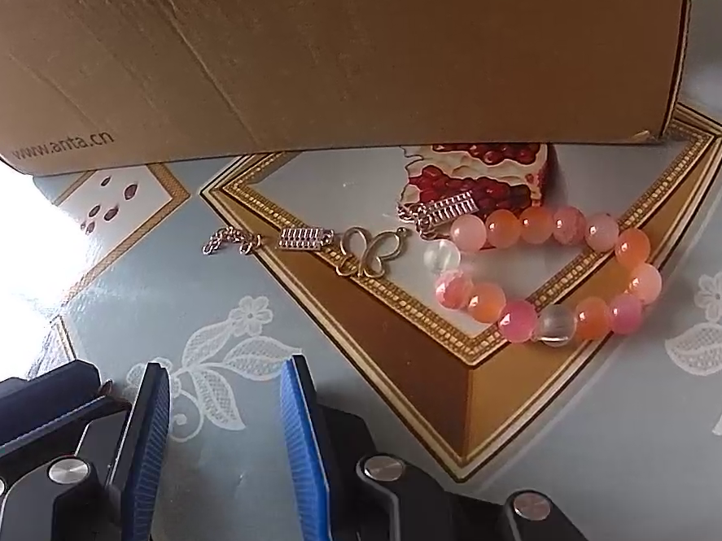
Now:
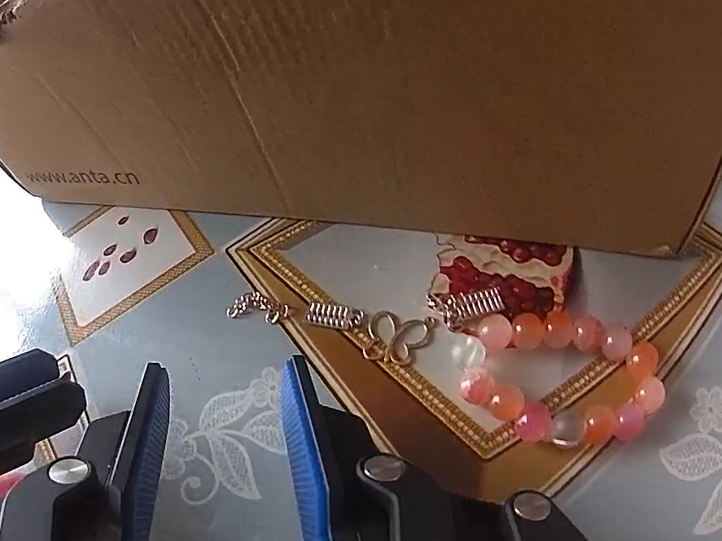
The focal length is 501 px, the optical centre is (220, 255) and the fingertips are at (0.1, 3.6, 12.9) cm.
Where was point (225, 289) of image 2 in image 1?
[201, 229]
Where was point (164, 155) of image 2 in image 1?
[133, 109]
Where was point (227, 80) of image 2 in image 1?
[168, 21]
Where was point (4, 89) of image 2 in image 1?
out of view
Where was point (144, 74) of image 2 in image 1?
[93, 30]
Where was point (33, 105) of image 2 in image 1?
[3, 81]
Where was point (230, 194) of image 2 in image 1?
[200, 138]
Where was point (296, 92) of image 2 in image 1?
[233, 20]
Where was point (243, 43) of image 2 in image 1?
out of view
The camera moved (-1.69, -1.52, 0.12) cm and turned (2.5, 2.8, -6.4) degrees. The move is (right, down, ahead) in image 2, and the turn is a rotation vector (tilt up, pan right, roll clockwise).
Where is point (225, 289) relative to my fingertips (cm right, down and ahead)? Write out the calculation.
In image 1: (201, 229)
Lens distortion: small
Corrected for the turn = (201, 229) rotated by (-2.5, -2.8, 6.4) degrees = (178, 247)
Parallax in x = 178 - 225 = -47 px
Pixels from centre = 178 - 220 = -42 px
Depth = (focal length * move right - pixels from centre * move ahead) / parallax = (501 * (-1.69) - (-42) * 0.12) / (-47) = (-846.69 - (-5.04)) / (-47) = -841.65 / (-47) = 17.9 cm
Right of the camera = (x - centre x) * depth / focal length = (225 - 220) * 17.9 / 501 = 0.2 cm
Down from the camera = (y - centre y) * depth / focal length = (289 - 255) * 17.9 / 501 = 1.2 cm
From the fingertips = (right, down, depth) - fingertips = (0.2, 1.2, 17.9) - (0.1, 3.6, 12.9) = (0.1, -2.4, 5.0) cm
Between the fingers? no
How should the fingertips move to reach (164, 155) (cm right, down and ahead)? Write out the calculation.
In image 1: (133, 109)
Lens distortion: too large to triangulate
Depth by eye: about 18.3 cm
Right of the camera = (x - centre x) * depth / focal length = (164 - 220) * 18.3 / 501 = -2.0 cm
Down from the camera = (y - centre y) * depth / focal length = (155 - 255) * 18.3 / 501 = -3.7 cm
From the fingertips = (right, down, depth) - fingertips = (-2.0, -3.7, 18.3) - (0.1, 3.6, 12.9) = (-2.1, -7.3, 5.4) cm
Between the fingers? no
